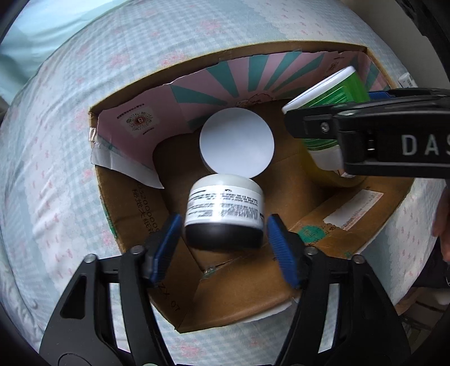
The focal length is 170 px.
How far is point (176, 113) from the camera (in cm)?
14.6
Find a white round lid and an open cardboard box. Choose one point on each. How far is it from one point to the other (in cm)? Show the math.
White round lid: at (235, 145), depth ≈ 15.0 cm
Open cardboard box: at (129, 202), depth ≈ 11.0 cm
Gap across the image ≈ 9.0 cm
Depth gap = 15.0 - 11.0 = 4.0 cm
Total distance = sqrt(gap across the image^2 + depth gap^2) = sqrt(9.0^2 + 4.0^2) = 9.8 cm
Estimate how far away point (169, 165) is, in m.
0.184
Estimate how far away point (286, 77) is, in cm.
15.4
